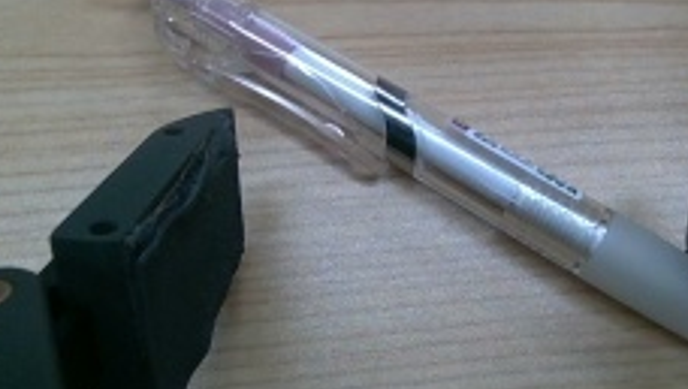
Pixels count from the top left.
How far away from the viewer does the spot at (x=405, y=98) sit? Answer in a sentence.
It's about 0.107 m away.

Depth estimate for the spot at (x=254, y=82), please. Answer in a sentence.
It's about 0.115 m away.

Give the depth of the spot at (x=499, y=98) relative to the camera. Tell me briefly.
Approximately 0.115 m.

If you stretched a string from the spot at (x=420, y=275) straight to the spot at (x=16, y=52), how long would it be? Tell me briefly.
Somewhere around 0.086 m.

